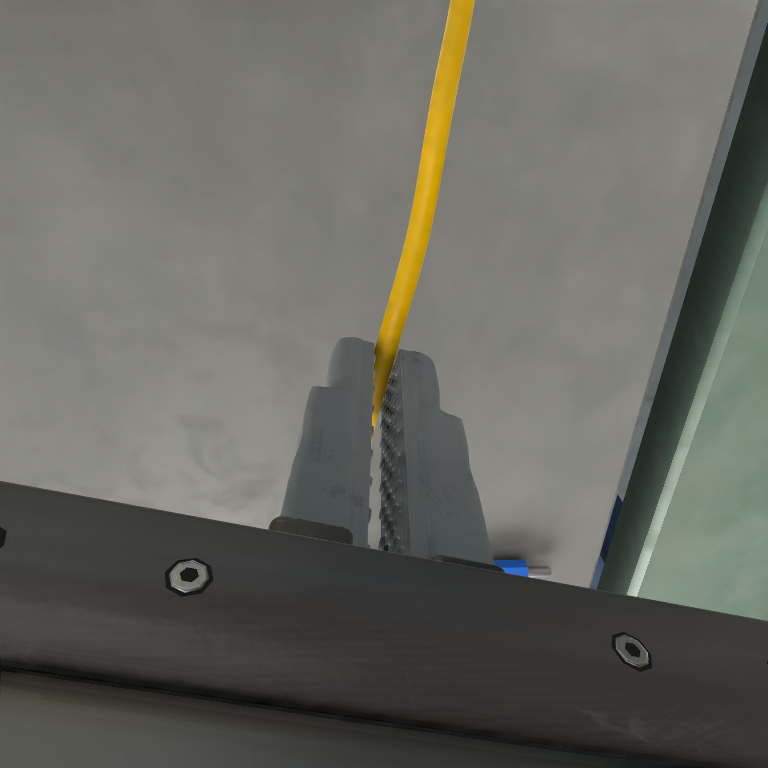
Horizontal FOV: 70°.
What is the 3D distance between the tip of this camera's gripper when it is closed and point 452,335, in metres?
0.105

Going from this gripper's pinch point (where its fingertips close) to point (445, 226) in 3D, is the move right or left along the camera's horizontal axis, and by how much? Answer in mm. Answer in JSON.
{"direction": "right", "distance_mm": 27}

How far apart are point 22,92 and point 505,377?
22.5 cm

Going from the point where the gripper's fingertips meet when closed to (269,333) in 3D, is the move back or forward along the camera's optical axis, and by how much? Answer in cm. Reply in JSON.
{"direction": "forward", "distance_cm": 9.3}

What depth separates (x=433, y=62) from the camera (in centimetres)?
19.8

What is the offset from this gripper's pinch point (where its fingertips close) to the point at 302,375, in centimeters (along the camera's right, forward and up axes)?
(-3.7, 10.4, 0.2)

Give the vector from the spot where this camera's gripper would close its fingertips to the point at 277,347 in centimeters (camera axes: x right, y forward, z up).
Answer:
(-4.7, 9.7, 1.4)

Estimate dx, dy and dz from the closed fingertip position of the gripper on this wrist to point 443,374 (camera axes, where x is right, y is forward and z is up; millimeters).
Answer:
(30, 107, 2)

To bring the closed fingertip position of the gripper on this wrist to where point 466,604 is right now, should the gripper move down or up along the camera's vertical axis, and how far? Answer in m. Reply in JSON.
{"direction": "down", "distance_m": 0.028}

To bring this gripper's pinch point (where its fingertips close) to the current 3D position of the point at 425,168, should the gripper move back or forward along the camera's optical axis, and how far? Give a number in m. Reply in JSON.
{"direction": "back", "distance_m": 0.018}

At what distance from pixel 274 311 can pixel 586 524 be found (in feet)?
0.687

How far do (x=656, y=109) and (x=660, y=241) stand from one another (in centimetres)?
5.2

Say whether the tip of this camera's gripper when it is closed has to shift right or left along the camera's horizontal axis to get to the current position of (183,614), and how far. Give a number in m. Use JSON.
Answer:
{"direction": "left", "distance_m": 0.018}

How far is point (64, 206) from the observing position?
21.7 cm

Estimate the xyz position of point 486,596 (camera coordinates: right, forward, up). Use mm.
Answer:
(12, 64, -25)

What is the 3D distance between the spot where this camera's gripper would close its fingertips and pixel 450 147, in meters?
0.111

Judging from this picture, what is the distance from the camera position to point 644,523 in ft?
1.059

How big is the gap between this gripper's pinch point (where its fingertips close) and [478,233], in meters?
0.106

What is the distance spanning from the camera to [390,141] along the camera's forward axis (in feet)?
0.690

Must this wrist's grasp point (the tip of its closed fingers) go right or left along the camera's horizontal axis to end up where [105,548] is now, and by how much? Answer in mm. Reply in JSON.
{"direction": "left", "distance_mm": 28}
